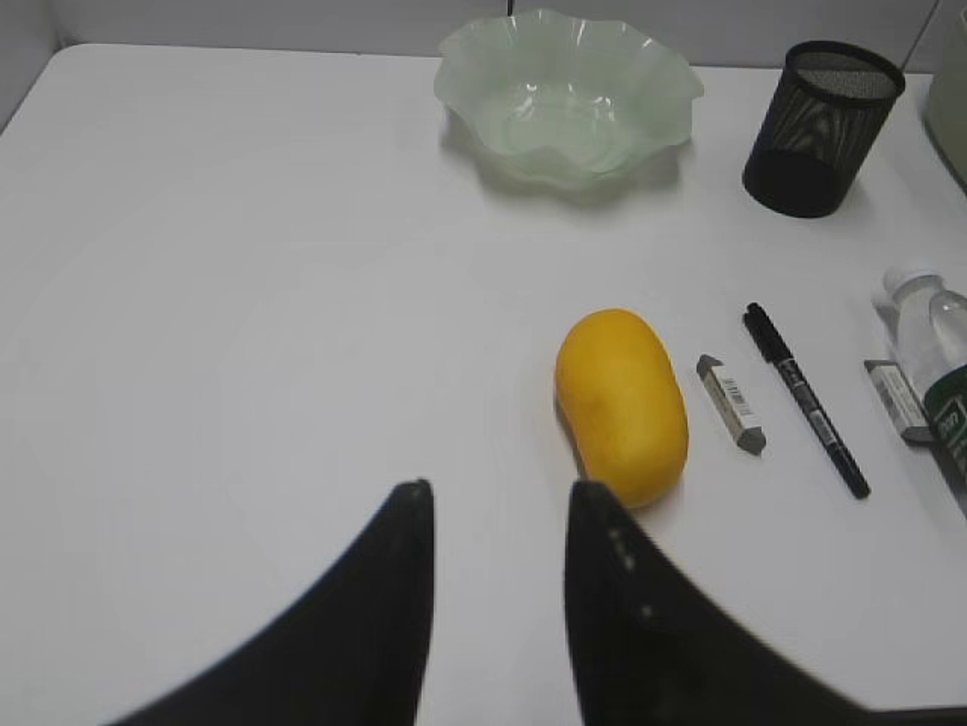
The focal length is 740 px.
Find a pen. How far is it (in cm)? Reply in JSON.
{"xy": [777, 354], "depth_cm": 46.3}
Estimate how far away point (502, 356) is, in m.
0.454
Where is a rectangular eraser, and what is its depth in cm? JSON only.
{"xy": [744, 424], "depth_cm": 41.6}
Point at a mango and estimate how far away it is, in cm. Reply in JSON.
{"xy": [615, 386], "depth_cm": 38.1}
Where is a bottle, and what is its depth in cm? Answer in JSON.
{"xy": [931, 325], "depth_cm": 44.5}
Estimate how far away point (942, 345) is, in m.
0.434
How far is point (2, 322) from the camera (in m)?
0.443
